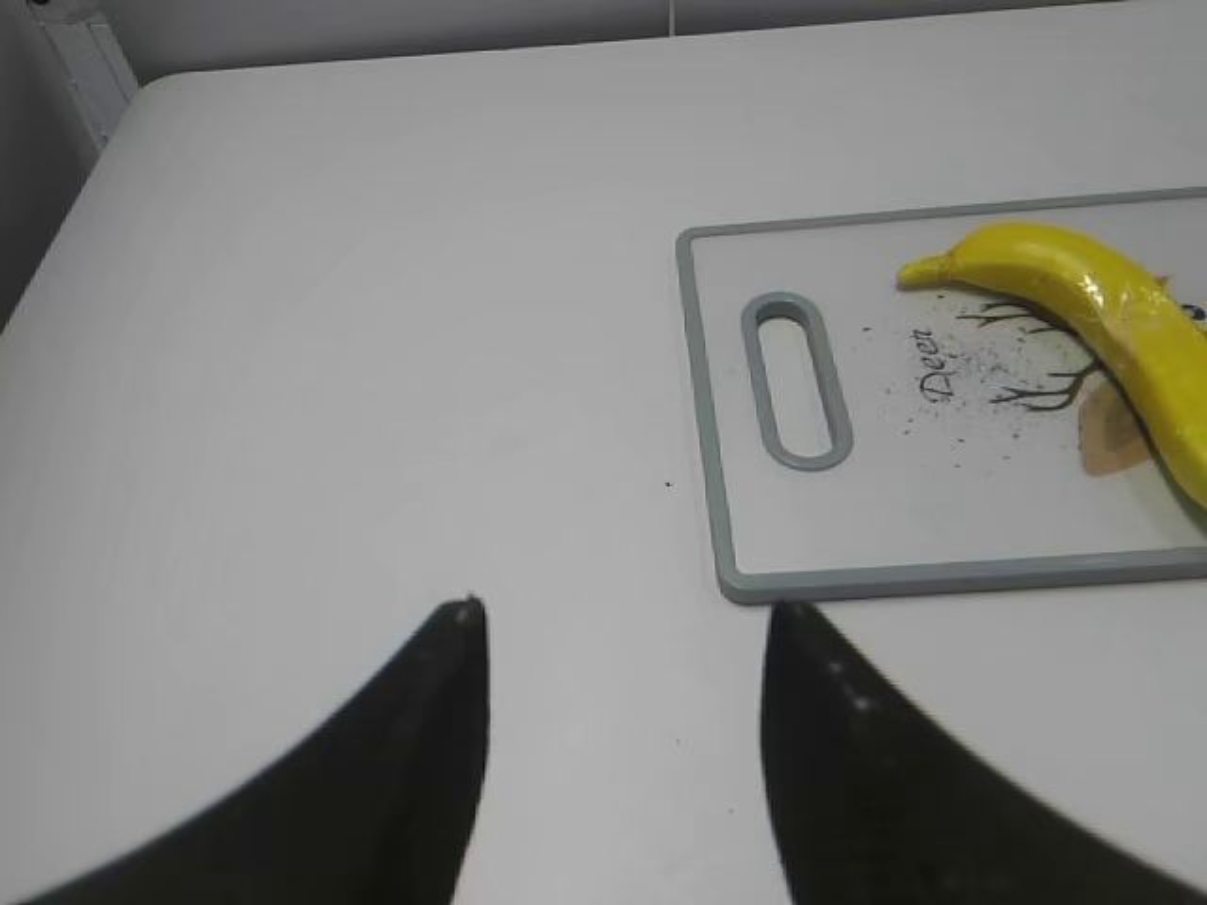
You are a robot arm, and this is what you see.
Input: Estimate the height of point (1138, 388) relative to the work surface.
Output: 0.9in
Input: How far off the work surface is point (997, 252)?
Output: 1.2in
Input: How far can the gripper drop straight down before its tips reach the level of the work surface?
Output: 8.7in
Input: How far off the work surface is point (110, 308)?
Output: 0.0in
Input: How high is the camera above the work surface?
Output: 13.2in
